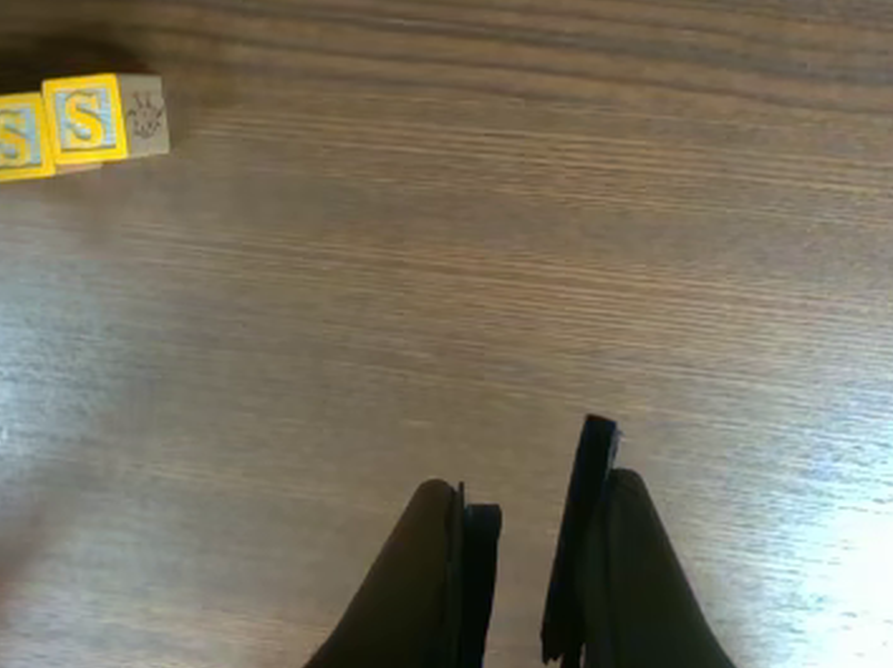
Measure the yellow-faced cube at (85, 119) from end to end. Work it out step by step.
Real span ≈ 3.0 cm
Endpoints: (80, 78), (92, 163)
Span in the image = √((92 - 80)² + (163 - 78)²) = 86 px
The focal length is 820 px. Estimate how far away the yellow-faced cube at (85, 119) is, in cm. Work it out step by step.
Depth = focal length · real span / span in the image = 820 · 3.0 / 86 = 28.6 cm
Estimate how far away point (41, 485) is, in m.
0.358
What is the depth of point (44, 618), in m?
0.371
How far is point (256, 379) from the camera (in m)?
0.334
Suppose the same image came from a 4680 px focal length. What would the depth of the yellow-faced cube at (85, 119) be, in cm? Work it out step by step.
Depth = focal length · real span / span in the image = 4680 · 3.0 / 86 = 163.3 cm
